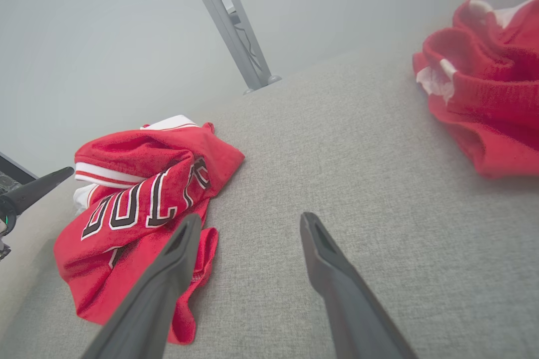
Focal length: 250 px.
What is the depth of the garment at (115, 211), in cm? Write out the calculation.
Physical size ≈ 18.1 cm
Edges: (59, 270), (198, 126)
Apparent size = √((198 - 59)² + (270 - 126)²) = 200 px
Depth = focal length · physical size / apparent size = 250 · 18.1 / 200 = 22.6 cm
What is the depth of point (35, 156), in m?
0.92
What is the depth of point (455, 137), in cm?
15.9
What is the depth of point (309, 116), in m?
0.26
